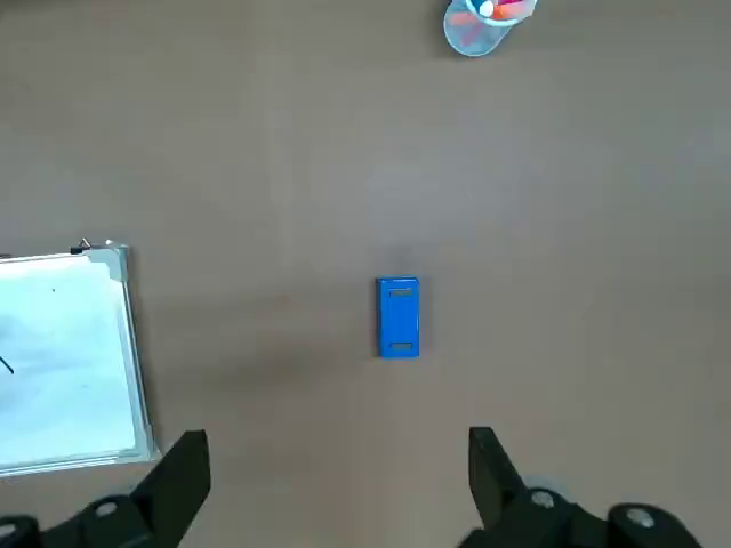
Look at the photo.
(1) From the camera, how far is point (141,287) in cm? Return JSON.
Solution: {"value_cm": 59.5}
(2) Please report the distance between the lens and point (673,392). Measure in cm. Return JSON.
Solution: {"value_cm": 65.0}
(3) In terms of distance to the camera, which is greater: point (202,441) or point (184,233)? Return JSON.
Solution: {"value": "point (184,233)"}
(4) What's the depth of point (612,180) in this frame in cm? Return JSON.
Solution: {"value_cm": 61.3}
(5) Does point (418,335) lie beyond 50 cm of the camera? Return JSON.
Solution: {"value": true}
(6) How much distance separates the camera from point (21,193) in cm? Return JSON.
Solution: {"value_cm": 57.4}
